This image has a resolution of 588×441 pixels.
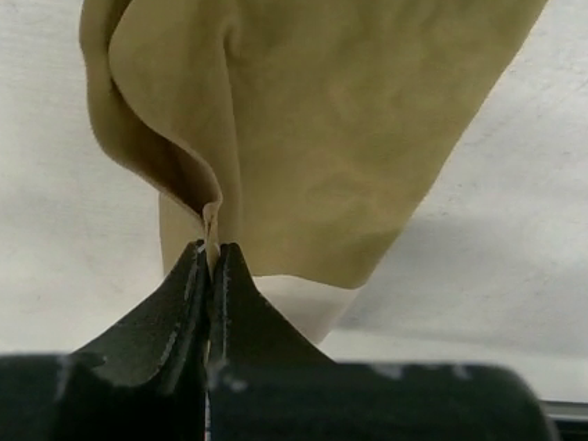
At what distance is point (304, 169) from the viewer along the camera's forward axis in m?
0.207

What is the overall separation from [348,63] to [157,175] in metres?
0.071

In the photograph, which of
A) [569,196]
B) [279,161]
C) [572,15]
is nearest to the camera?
[572,15]

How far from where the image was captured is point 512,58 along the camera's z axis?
17.7cm

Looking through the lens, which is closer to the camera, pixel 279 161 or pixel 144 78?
pixel 144 78

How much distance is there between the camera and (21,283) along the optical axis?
0.258 m

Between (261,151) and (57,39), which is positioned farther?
(261,151)

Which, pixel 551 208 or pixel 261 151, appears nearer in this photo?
pixel 261 151

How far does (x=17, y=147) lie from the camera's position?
18.6cm

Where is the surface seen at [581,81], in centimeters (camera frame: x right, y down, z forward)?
(9.8, -4.8, 19.4)

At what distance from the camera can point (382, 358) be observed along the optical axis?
0.375 m

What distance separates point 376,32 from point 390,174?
0.214ft

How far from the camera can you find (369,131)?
19.5 cm

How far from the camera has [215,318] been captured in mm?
95

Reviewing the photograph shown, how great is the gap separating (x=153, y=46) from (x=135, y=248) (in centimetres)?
12.0

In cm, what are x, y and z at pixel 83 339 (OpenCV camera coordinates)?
(-12.2, 6.9, 31.1)

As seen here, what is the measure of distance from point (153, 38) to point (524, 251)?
0.215m

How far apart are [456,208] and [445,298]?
85 millimetres

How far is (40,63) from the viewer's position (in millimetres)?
160

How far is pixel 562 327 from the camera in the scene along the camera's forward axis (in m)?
0.363

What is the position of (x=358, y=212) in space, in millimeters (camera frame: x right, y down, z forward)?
(26, -3, 231)

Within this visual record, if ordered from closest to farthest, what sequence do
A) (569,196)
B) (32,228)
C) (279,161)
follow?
1. (279,161)
2. (32,228)
3. (569,196)
